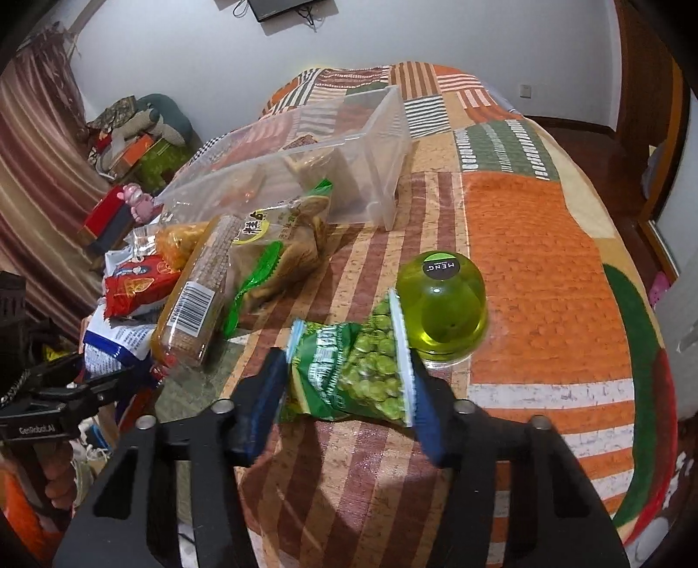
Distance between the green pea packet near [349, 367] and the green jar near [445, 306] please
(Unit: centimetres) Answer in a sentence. The distance of the green pea packet near [349, 367] from the green jar near [445, 306] is about 4.7 centimetres.
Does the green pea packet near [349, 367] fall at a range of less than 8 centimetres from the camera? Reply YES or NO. NO.
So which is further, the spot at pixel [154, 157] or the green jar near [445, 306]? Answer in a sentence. As for the spot at pixel [154, 157] and the green jar near [445, 306], the farther away is the spot at pixel [154, 157].
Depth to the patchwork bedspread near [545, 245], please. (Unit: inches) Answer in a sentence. The depth of the patchwork bedspread near [545, 245] is 5.5 inches.
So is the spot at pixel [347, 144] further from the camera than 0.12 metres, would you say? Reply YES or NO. YES.
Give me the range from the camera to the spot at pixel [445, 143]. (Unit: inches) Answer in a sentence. The spot at pixel [445, 143] sits 9.3 inches from the camera.
